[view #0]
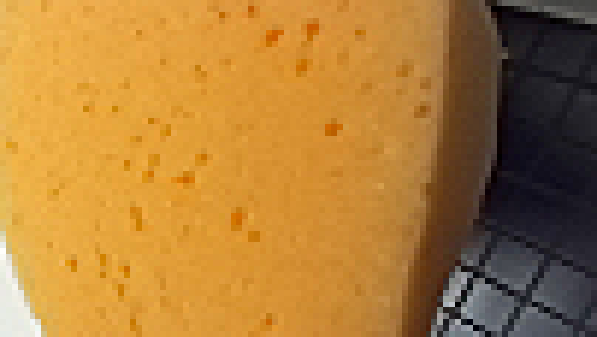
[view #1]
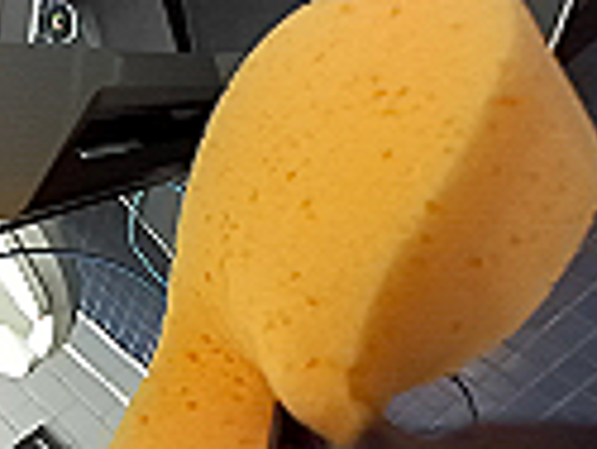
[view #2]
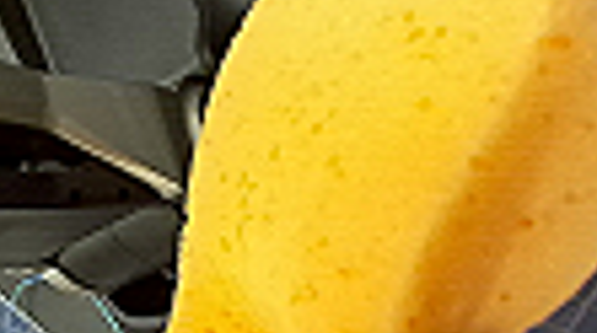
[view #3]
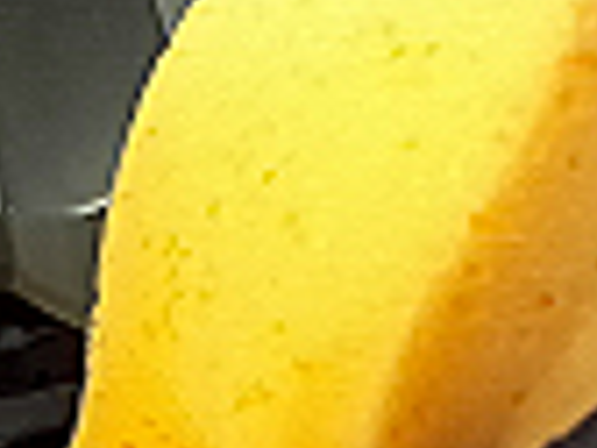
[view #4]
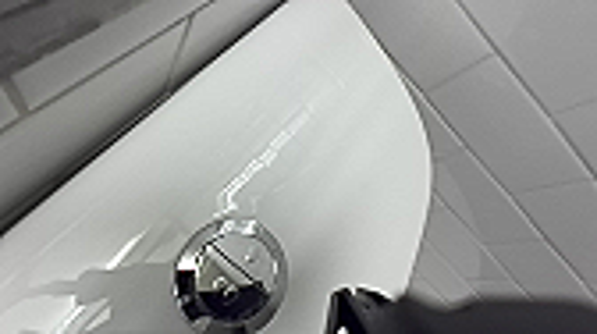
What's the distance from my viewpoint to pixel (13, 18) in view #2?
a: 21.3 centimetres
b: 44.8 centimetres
b
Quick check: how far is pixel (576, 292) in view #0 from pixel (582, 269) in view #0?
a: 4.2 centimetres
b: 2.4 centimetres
b
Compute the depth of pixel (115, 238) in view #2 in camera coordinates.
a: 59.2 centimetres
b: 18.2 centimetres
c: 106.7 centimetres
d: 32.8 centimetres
d
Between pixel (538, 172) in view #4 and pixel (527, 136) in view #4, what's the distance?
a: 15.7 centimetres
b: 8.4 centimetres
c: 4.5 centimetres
c
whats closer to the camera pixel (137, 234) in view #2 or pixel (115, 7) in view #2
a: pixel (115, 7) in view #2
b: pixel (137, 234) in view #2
b
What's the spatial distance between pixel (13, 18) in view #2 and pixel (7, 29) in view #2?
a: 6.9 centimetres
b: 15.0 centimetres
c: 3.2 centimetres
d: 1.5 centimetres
d
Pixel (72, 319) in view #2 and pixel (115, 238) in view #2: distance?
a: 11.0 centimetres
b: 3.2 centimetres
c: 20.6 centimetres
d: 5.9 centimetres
c
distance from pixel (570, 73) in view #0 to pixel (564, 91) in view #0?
1.7 centimetres.
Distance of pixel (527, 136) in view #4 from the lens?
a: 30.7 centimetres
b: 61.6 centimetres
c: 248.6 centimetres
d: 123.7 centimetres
a
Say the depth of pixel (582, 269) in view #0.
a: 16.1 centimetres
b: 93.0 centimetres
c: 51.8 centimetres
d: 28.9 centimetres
c
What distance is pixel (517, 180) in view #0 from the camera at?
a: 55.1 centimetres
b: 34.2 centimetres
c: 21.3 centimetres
a
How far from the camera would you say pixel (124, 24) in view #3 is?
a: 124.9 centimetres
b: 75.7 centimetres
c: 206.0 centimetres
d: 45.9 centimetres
d
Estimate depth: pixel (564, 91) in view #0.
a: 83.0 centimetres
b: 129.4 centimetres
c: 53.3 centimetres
c
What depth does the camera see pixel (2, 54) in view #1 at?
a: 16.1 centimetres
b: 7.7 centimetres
a
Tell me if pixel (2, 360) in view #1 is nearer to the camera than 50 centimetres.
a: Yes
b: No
b
